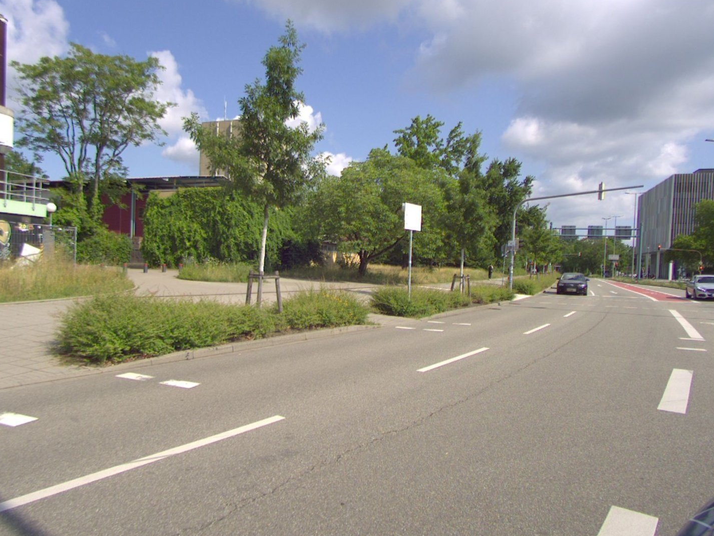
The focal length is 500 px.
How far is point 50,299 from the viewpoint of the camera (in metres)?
12.1

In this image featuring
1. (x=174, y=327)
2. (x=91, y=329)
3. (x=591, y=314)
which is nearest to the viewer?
(x=91, y=329)

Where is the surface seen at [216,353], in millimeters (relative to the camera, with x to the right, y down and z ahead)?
(-2321, 1347, 7981)

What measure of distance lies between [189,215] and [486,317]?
2558 centimetres

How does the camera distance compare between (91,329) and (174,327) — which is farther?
(174,327)

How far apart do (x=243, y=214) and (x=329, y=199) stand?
804 cm

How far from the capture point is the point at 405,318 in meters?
14.5

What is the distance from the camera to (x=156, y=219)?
115ft

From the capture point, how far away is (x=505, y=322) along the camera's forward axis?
47.9 feet

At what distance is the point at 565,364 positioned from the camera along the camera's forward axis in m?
8.27

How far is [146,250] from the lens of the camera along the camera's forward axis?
35.1 m

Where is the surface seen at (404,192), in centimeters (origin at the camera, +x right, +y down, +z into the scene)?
(297, -470, 3277)

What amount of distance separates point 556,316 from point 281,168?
36.3ft

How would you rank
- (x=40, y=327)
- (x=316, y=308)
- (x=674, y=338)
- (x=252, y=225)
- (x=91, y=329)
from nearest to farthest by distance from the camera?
(x=91, y=329), (x=40, y=327), (x=316, y=308), (x=674, y=338), (x=252, y=225)

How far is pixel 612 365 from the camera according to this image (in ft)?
27.3

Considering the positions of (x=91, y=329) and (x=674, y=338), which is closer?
(x=91, y=329)

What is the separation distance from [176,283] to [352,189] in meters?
14.2

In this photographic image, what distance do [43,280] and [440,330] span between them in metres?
10.9

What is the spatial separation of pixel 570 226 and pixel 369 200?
5266cm

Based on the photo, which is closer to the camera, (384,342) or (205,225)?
(384,342)

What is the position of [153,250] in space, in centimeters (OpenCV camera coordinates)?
(-1480, -124, 3479)

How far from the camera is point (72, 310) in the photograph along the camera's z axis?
6.73 m

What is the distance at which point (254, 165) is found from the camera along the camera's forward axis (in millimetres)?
9417
